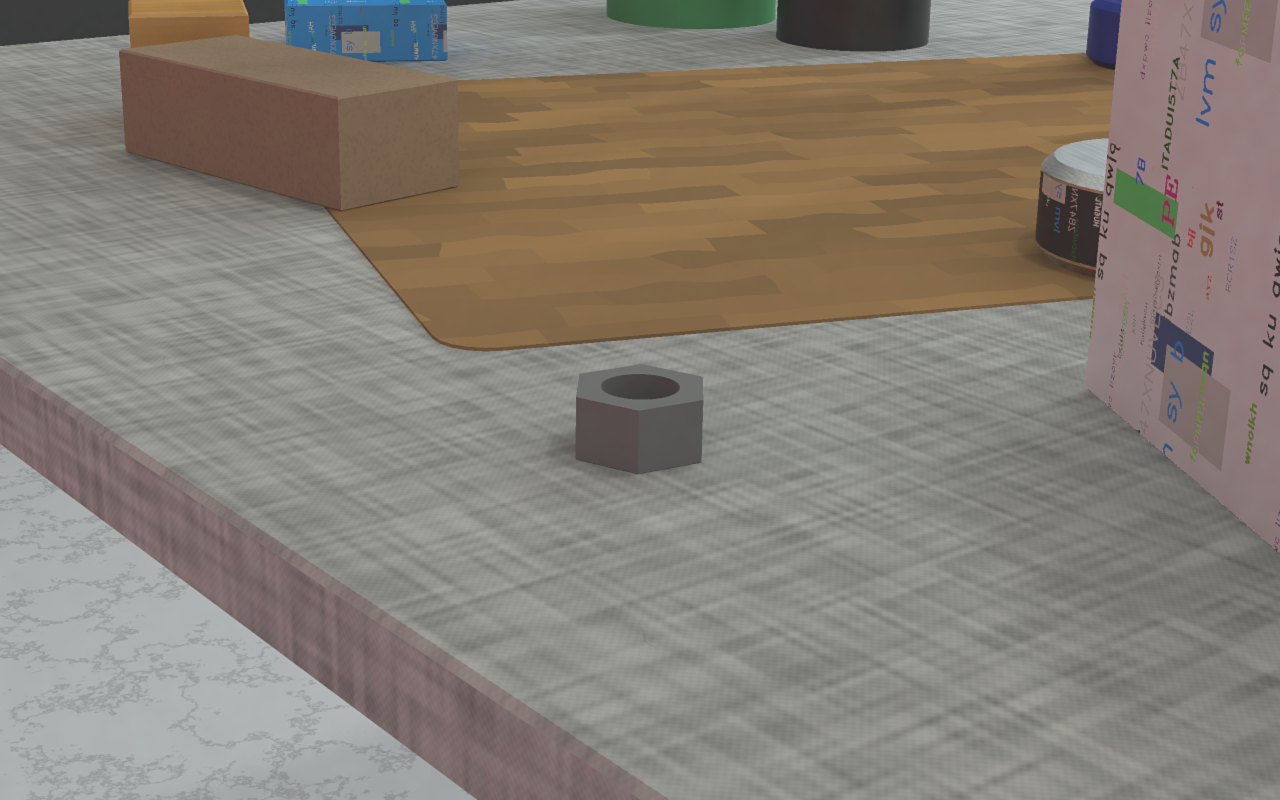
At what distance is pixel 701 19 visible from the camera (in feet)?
3.891

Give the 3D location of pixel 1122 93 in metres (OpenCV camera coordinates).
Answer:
(0.129, -0.082, 0.537)

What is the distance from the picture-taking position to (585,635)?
415 mm

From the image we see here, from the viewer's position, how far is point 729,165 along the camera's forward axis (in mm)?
834

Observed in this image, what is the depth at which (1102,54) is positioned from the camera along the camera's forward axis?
1072 mm

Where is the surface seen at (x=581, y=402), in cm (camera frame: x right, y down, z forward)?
(-1.5, 0.1, 50.4)

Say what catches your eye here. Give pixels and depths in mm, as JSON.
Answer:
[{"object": "box", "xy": [370, 28], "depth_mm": 1054}]

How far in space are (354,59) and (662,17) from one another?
41.1 centimetres

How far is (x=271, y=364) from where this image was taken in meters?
0.579

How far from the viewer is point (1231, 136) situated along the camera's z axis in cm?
47.5

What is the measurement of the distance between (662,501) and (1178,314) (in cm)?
14.1

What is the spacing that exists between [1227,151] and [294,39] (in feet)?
2.190

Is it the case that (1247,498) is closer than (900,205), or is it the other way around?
(1247,498)

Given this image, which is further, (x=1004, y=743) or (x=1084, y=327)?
(x=1084, y=327)

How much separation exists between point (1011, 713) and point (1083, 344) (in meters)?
0.246

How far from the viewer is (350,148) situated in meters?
0.742

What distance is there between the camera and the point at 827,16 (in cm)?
111.9

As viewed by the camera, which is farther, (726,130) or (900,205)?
(726,130)
